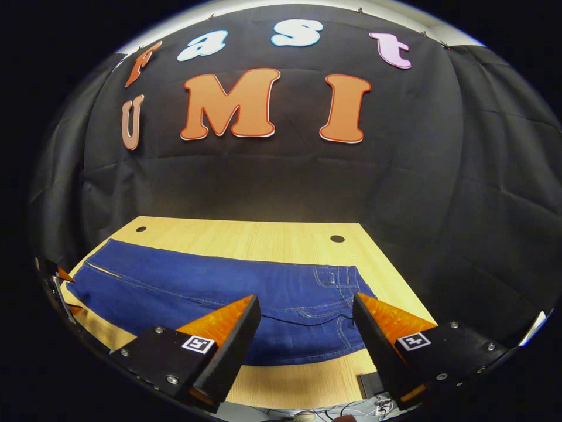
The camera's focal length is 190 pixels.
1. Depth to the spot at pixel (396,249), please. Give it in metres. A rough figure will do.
0.69 metres
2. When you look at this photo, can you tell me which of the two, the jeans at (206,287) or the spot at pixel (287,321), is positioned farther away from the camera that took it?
the jeans at (206,287)
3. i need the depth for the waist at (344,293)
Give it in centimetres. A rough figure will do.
35 centimetres
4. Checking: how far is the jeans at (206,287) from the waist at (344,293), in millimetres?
304 millimetres
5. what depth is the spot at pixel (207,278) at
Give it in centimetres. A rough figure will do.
39 centimetres
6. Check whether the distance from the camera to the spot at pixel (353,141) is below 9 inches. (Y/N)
N
